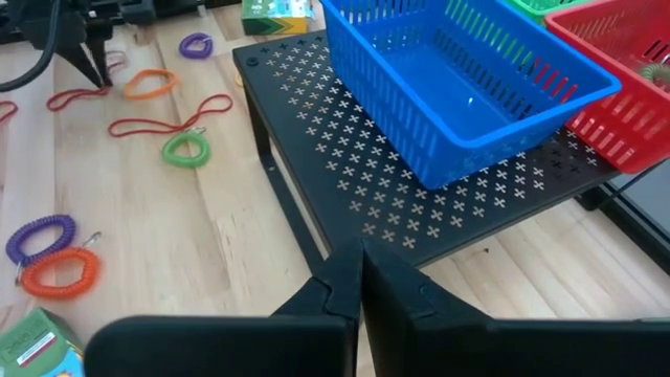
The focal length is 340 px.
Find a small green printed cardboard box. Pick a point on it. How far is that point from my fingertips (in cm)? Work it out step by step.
Where the fingertips would meet: pixel (365, 248), depth: about 10.9 cm
Small green printed cardboard box: pixel (277, 21), depth: about 50.8 cm
Forward = object depth - fingertip depth = 50.8 - 10.9 = 39.9 cm
Right of the fingertips: about -9.2 cm
Down from the fingertips: about -27.3 cm
Total distance = sqrt(forward^2 + right^2 + down^2) = sqrt(39.9^2 + (-9.2)^2 + (-27.3)^2) = 49.2 cm
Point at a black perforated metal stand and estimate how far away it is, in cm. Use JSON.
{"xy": [366, 199], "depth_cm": 19.6}
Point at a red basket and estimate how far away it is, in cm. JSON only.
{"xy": [618, 29], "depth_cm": 25.6}
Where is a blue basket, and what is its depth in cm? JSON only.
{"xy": [468, 83], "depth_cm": 25.5}
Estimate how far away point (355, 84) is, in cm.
22.5
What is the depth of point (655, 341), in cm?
3.4
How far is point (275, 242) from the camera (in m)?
0.327
